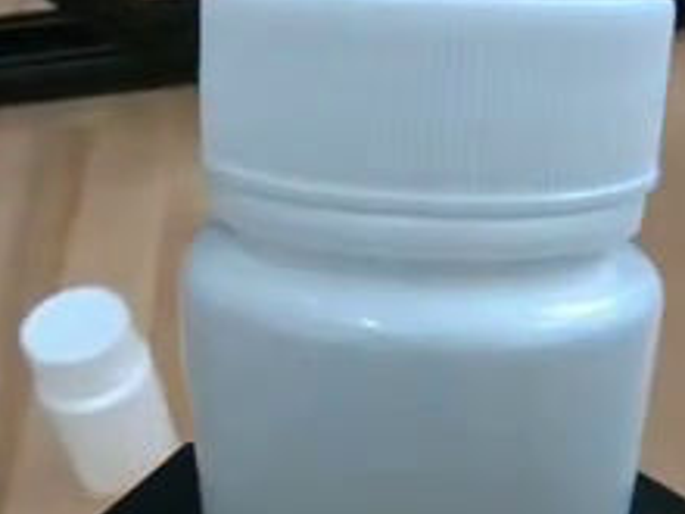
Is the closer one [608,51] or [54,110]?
[608,51]

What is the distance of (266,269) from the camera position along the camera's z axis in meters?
0.069

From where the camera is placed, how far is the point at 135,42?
1.827 ft

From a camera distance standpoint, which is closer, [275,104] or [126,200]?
[275,104]

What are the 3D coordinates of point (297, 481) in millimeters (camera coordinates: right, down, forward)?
(-3, 16, 69)

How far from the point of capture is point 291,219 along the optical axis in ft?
0.219

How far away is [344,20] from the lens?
0.063m

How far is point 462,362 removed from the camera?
0.210ft

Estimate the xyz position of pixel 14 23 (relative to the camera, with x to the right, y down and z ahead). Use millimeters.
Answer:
(-193, -137, 601)

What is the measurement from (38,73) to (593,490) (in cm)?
53.9

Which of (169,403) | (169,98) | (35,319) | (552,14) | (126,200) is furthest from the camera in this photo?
(169,98)

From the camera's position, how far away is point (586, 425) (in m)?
0.069

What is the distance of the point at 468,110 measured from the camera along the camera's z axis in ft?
0.205

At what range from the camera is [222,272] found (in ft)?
0.232

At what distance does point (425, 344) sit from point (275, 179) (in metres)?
0.014

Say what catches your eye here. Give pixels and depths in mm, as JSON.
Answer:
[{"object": "white pill bottle", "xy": [431, 406], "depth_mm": 65}]

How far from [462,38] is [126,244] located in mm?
421
